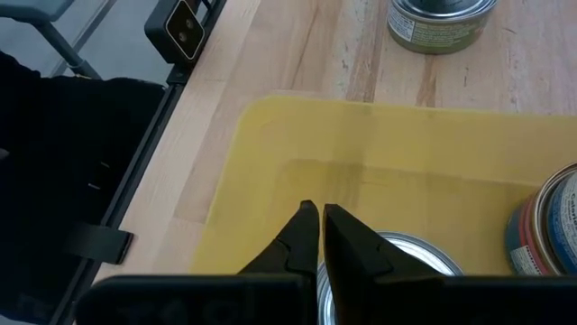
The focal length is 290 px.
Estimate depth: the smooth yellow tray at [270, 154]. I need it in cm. 23.0 cm, roughly.
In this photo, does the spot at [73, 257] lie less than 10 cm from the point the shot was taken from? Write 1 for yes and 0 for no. 0
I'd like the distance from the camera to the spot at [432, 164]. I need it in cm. 20.4 cm.
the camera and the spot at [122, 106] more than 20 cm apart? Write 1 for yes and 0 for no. 1
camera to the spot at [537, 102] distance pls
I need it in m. Roughly 0.212 m.
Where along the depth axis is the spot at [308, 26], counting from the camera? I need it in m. Maybe 0.293 m.
